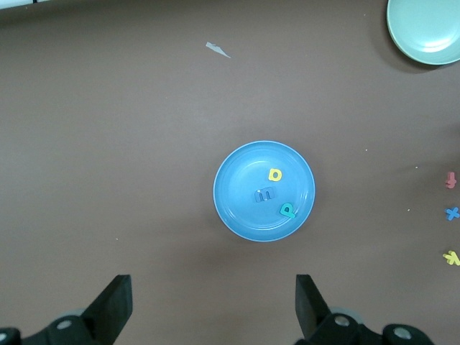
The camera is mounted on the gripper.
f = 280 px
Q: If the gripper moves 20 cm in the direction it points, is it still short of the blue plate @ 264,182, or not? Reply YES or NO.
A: YES
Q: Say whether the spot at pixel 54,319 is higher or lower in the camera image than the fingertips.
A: Lower
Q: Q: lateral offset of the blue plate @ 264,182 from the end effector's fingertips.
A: Right 73 mm
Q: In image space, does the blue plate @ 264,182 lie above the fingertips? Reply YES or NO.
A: YES
